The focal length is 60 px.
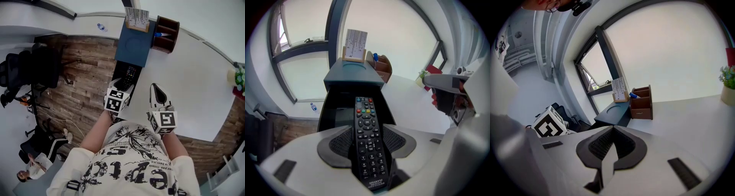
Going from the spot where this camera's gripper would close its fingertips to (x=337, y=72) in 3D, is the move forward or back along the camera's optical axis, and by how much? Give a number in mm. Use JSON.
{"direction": "forward", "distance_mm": 24}

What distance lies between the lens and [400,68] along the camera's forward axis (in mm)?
785

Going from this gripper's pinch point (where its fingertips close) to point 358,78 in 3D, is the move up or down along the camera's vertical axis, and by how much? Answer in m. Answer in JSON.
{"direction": "up", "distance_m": 0.098}

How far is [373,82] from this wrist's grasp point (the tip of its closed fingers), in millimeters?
96

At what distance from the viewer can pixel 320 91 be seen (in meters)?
0.733

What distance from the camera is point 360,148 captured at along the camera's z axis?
0.068m

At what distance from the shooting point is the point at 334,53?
399 millimetres

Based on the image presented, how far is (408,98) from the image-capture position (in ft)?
0.855

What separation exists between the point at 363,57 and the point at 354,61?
46mm

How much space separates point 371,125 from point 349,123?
8.1 cm

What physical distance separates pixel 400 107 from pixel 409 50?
3.050 feet

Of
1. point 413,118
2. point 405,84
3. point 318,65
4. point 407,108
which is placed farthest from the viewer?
point 318,65

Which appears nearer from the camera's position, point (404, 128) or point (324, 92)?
point (404, 128)

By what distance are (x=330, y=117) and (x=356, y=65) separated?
19.3 cm

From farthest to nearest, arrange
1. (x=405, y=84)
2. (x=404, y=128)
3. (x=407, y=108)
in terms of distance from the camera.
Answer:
1. (x=405, y=84)
2. (x=407, y=108)
3. (x=404, y=128)

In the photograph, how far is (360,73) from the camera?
15.4 cm

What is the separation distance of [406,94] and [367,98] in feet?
0.858

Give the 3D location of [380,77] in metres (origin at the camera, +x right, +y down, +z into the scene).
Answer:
(0.036, -0.060, 0.163)

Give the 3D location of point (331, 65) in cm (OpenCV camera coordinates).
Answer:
(-36.2, -31.2, 47.1)

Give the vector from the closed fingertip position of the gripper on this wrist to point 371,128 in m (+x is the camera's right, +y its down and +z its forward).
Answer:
(-0.003, -0.001, -0.019)

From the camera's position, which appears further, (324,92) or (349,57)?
(324,92)

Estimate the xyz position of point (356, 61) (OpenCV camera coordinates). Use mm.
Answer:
(-53, -159, 229)

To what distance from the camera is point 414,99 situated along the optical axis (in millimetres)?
269

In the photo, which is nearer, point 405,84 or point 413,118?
point 413,118

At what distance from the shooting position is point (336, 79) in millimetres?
111

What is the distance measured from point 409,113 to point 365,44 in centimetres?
34.1

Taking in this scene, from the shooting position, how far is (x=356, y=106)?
0.360 feet
